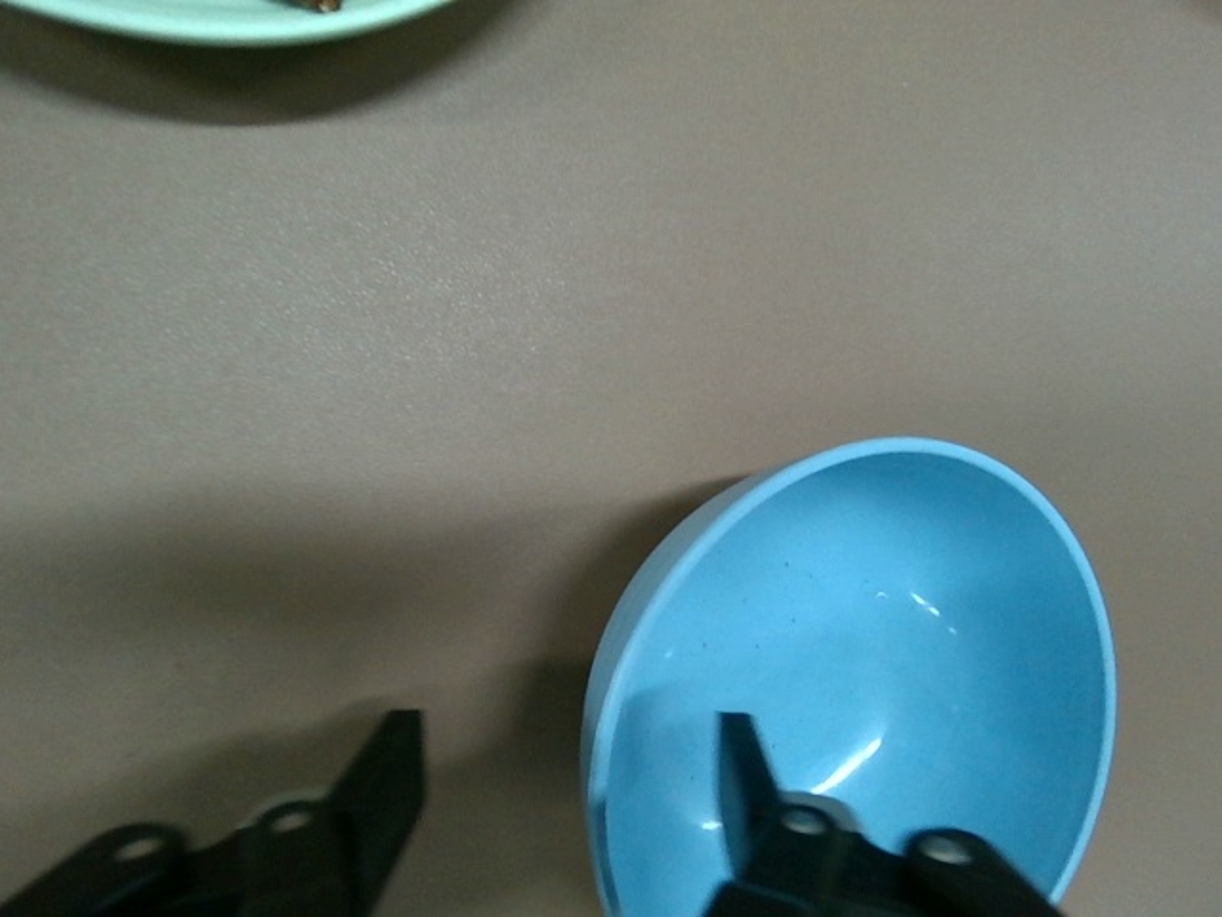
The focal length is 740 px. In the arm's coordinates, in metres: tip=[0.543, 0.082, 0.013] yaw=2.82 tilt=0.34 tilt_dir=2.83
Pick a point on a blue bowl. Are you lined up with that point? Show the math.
Blue bowl: at (888, 600)
Where the gripper would land: (570, 746)
Error right in the image ≈ 0.095 m
Error up in the image ≈ 0.020 m
Image right, in the arm's axes = (cos(yaw), sin(yaw)) = (cos(2.82), sin(2.82)) = (-0.949, 0.316)
Image up, in the arm's axes = (-sin(yaw), cos(yaw)) = (-0.316, -0.949)
Move = error right × image right + error up × image up = 0.095 × (-0.949, 0.316) + 0.020 × (-0.316, -0.949) = (-0.096, 0.011) m
Goal = tip + move = (0.543, 0.082) + (-0.096, 0.011) = (0.447, 0.093) m
Length of the move = √((-0.096)² + 0.011²) = 0.097 m
Lined up (within 0.02 m)? 0.097 ≥ 0.02, so no
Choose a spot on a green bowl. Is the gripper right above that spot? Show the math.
Green bowl: at (239, 33)
Where the gripper would land: (570, 746)
Error right in the image ≈ -0.058 m
Error up in the image ≈ 0.143 m
Image right, in the arm's axes = (cos(yaw), sin(yaw)) = (cos(2.82), sin(2.82)) = (-0.949, 0.316)
Image up, in the arm's axes = (-sin(yaw), cos(yaw)) = (-0.316, -0.949)
Move = error right × image right + error up × image up = -0.058 × (-0.949, 0.316) + 0.143 × (-0.316, -0.949) = (0.010, -0.154) m
Goal = tip + move = (0.543, 0.082) + (0.010, -0.154) = (0.553, -0.072) m
Length of the move = √(0.010² + (-0.154)²) = 0.154 m
Lined up (within 0.02 m)? 0.154 ≥ 0.02, so no
